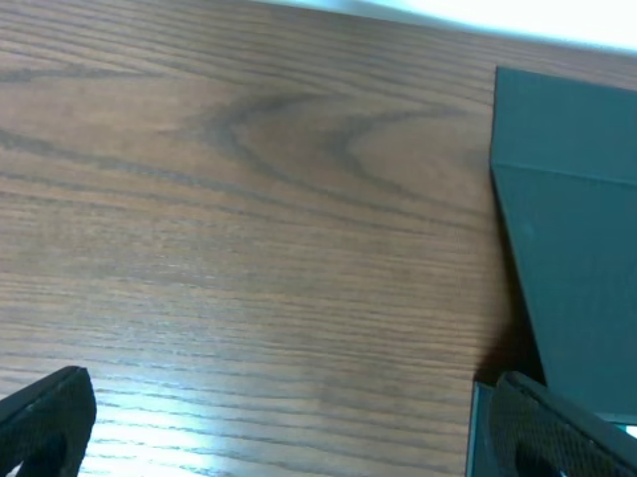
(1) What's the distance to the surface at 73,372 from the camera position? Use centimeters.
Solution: 8.5 cm
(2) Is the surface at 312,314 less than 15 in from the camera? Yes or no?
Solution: Yes
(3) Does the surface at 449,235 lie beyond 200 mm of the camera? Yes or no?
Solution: Yes
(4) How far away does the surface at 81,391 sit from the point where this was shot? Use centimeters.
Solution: 8.8 cm
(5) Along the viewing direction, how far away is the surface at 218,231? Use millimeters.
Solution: 297 mm
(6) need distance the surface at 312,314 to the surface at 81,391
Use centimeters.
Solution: 22.3 cm
